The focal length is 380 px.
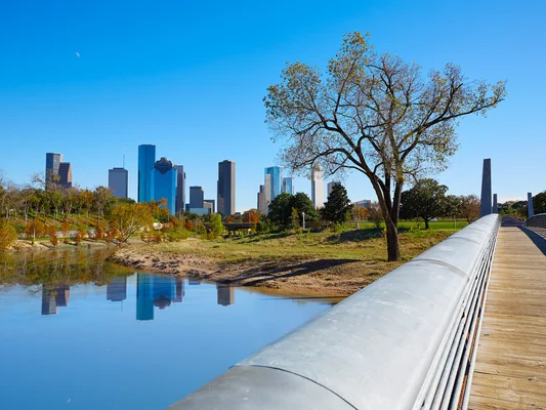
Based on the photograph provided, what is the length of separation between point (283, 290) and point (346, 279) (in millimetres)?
2356

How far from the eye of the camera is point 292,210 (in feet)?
175

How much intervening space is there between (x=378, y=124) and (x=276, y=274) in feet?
24.1

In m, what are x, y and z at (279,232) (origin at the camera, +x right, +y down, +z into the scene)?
(0.76, 3.26, 45.18)

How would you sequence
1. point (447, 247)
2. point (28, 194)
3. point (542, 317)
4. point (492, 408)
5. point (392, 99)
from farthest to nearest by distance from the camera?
point (28, 194)
point (392, 99)
point (542, 317)
point (447, 247)
point (492, 408)

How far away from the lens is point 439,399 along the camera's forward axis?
4.34 ft

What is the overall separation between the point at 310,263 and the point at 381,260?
2989mm

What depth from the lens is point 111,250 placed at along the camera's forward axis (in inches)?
1443

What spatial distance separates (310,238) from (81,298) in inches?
888

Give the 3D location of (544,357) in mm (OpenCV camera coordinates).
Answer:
(2247, 1259, 3085)

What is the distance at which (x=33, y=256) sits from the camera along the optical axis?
29.5 m

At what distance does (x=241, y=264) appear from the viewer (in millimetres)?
18385

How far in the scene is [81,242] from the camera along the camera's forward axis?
43.7 meters

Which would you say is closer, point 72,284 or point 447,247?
point 447,247

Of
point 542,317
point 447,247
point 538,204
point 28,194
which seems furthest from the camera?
point 538,204

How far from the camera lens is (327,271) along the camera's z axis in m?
15.1

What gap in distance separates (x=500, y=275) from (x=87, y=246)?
1640 inches

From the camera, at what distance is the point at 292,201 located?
187ft

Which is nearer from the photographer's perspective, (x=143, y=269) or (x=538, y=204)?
(x=143, y=269)

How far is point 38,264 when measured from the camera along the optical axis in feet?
77.7

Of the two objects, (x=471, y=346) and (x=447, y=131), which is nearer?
(x=471, y=346)

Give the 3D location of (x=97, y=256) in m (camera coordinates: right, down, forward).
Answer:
(-13.87, 4.10, 30.09)

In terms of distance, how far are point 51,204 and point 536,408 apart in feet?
222
